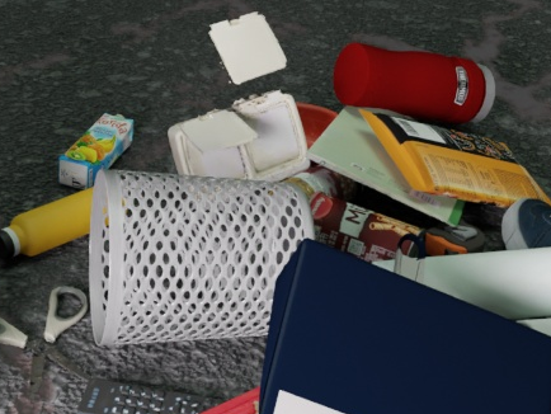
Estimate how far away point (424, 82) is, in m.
1.42
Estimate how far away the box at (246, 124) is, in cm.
122.4
